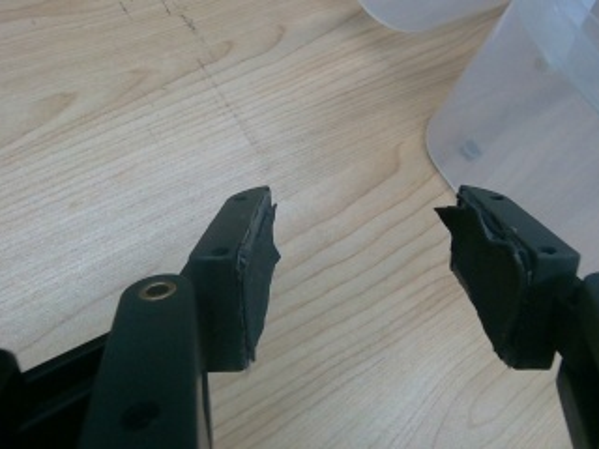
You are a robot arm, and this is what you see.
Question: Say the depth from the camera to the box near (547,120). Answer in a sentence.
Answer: In this image, the depth of the box near (547,120) is roughly 147 millimetres.

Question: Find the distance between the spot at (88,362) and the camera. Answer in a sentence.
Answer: The spot at (88,362) lies at roughly 71 millimetres from the camera.

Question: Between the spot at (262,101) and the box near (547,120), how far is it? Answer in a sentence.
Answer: Measured point to point, the box near (547,120) and the spot at (262,101) are 134 millimetres apart.

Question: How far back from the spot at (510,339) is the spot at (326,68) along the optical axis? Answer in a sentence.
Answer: The camera's distance to the spot at (326,68) is greater than its distance to the spot at (510,339) by 146 millimetres.

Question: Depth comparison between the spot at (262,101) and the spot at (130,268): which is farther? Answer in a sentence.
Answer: Comparing the spot at (130,268) and the spot at (262,101), the more distant object is the spot at (262,101).

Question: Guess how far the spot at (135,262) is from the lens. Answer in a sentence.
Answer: Along the camera's viewing axis, the spot at (135,262) is 177 millimetres out.

